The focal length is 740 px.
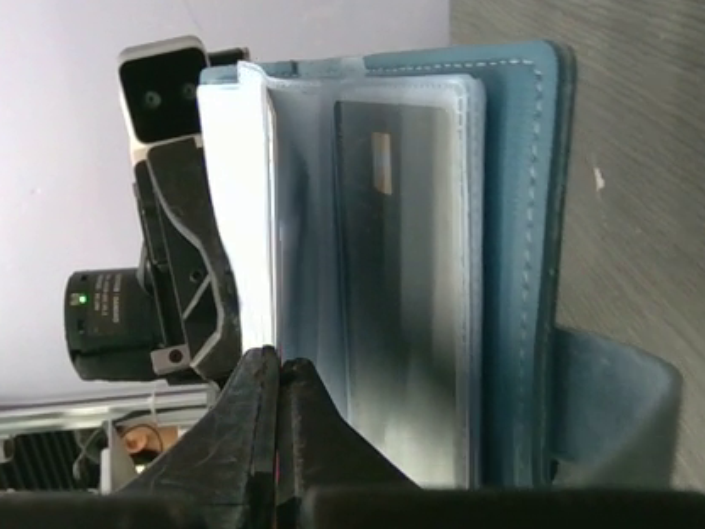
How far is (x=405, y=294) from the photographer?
132 millimetres

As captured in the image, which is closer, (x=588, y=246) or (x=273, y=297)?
(x=273, y=297)

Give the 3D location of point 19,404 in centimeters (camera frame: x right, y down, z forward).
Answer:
(-39.2, 16.5, 82.9)

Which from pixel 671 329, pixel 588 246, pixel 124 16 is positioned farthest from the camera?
pixel 124 16

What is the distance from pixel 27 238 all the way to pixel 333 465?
0.72 m

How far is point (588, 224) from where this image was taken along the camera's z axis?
345 mm

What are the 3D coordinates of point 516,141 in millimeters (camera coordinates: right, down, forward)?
(23, -18, 109)

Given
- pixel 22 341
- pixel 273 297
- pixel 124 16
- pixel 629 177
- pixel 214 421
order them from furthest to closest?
1. pixel 22 341
2. pixel 124 16
3. pixel 629 177
4. pixel 273 297
5. pixel 214 421

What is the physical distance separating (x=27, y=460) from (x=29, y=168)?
1.308 ft

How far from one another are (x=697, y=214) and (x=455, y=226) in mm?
162

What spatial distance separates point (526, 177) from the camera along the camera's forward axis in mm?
108

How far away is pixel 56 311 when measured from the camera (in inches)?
30.27

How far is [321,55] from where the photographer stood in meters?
0.67

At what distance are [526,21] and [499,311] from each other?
333 millimetres

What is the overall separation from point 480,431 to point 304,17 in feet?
1.93

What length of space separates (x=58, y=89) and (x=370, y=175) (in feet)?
2.00

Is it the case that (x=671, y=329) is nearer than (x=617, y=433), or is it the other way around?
(x=617, y=433)

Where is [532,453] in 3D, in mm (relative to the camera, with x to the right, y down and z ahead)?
(29, 30, 118)

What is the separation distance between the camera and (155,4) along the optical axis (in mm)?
635

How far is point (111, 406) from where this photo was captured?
0.83 m

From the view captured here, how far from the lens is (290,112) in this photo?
0.462 feet

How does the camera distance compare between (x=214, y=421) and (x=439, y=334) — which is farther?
(x=439, y=334)

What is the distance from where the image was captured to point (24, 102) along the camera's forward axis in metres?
0.66
